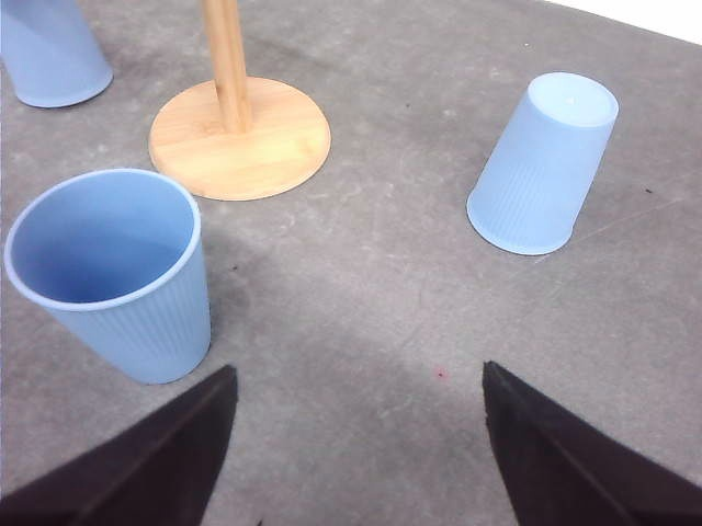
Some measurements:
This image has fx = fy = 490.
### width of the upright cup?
I'd put it at 4.2 inches.

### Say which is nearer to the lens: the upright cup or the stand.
That would be the upright cup.

